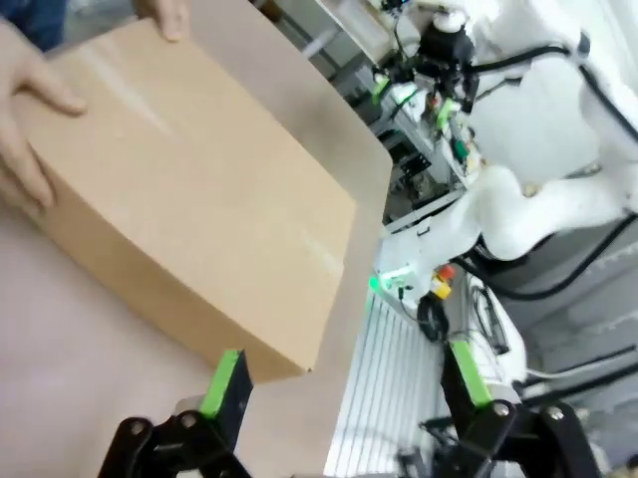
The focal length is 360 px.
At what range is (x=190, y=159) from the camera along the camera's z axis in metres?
0.296

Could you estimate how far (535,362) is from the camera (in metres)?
2.721

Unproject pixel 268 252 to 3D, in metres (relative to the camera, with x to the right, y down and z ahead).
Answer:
(-0.046, 0.007, 0.326)

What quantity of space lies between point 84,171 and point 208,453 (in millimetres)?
219

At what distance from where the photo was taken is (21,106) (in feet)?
0.621

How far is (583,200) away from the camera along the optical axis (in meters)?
0.613

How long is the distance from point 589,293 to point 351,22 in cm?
282.9

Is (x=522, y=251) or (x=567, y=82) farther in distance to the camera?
(x=567, y=82)

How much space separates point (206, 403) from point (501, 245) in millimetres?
699

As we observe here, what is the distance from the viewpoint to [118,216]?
0.229m

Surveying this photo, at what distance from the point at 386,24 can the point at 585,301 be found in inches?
106.38

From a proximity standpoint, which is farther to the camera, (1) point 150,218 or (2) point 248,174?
(2) point 248,174

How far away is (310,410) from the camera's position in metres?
0.412

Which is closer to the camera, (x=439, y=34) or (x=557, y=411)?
(x=557, y=411)

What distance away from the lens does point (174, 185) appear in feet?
0.901

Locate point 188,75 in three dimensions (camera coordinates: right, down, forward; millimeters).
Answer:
(-135, -176, 332)

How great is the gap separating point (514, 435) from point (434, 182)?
365.0 cm

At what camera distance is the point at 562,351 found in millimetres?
2552

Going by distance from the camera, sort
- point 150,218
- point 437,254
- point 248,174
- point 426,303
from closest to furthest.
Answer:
point 150,218, point 248,174, point 437,254, point 426,303

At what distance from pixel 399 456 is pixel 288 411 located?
0.452 m

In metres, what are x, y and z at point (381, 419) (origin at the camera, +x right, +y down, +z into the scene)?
(0.133, 0.376, 0.706)

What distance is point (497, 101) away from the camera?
108.05 inches

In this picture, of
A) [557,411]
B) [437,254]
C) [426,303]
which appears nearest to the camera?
[557,411]
